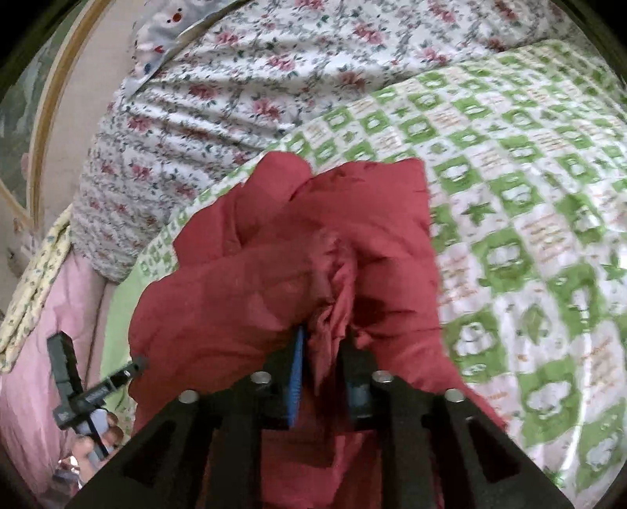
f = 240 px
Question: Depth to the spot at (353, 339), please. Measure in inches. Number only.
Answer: 4.2

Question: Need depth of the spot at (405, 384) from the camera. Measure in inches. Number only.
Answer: 2.8

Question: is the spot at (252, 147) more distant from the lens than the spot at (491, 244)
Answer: Yes

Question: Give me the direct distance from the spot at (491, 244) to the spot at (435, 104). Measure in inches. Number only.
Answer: 8.3

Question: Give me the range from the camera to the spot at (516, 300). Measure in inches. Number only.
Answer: 4.3

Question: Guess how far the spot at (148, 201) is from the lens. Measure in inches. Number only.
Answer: 16.2

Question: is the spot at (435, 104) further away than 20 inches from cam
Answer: No

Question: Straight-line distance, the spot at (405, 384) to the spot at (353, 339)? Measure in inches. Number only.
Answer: 1.5

